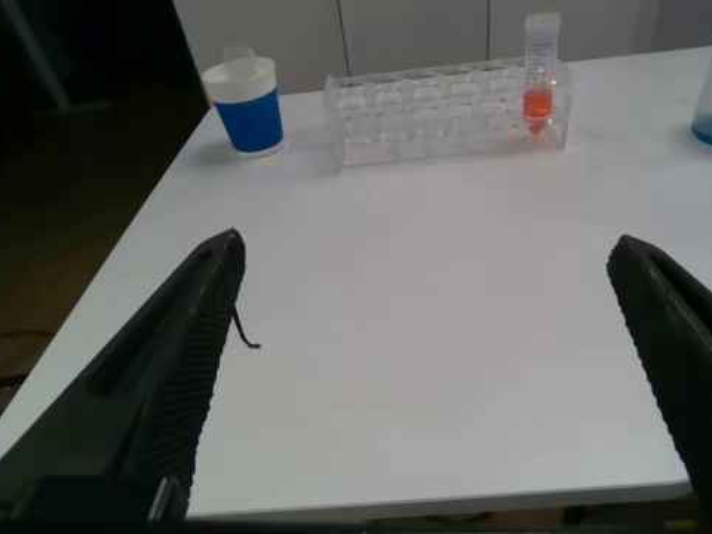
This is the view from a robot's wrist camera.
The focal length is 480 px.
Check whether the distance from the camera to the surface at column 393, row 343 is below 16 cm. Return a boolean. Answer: false
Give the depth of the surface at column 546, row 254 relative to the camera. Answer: approx. 36.0 cm
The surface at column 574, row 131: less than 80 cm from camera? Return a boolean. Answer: true
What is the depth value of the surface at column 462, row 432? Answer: approx. 26.3 cm
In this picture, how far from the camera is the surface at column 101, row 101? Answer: approx. 308.9 cm
